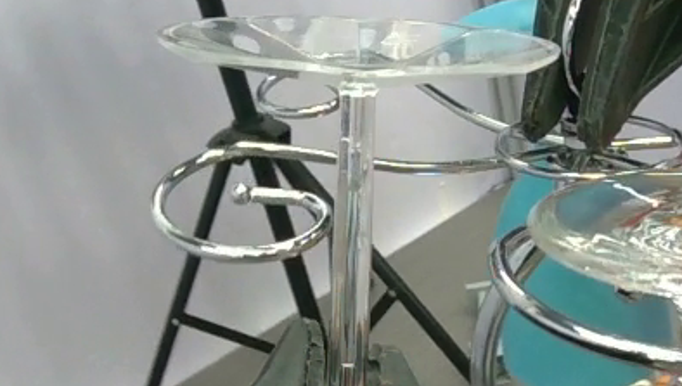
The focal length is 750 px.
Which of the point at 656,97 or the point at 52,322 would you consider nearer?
the point at 52,322

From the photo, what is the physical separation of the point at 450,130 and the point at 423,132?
50mm

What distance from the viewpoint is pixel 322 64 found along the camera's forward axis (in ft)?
0.40

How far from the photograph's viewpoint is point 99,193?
0.75m

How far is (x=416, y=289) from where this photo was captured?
84.7cm

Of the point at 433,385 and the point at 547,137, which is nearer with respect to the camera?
the point at 547,137

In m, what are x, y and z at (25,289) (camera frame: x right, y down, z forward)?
(-0.299, 0.093, 0.715)

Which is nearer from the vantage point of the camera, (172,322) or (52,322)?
(172,322)

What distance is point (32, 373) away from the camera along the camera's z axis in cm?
72.4

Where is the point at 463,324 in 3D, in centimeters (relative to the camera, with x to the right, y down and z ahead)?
(12.6, 13.5, 75.4)

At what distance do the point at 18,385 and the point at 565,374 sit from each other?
571 mm

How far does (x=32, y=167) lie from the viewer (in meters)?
0.71

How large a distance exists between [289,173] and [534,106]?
432mm

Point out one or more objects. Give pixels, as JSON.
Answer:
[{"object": "wine glass rack", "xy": [224, 201]}, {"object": "clear wine glass", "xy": [357, 44]}]

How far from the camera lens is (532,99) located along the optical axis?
0.21 m

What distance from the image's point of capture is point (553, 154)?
20.9 cm

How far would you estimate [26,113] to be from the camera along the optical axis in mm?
703

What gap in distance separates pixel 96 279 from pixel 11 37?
23.8 centimetres
